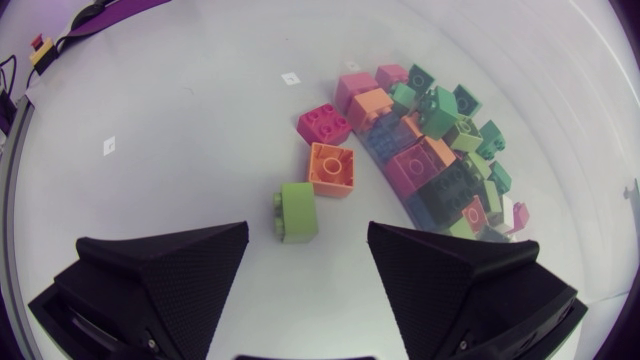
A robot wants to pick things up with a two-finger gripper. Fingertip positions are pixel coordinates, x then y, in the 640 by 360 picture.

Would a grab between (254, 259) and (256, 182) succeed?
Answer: No

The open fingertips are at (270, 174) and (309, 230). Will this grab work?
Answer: No

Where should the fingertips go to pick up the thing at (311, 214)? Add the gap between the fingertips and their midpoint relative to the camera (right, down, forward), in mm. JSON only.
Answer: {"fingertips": [[256, 221], [325, 217]], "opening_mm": 47, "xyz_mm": [-13, 34, 148]}

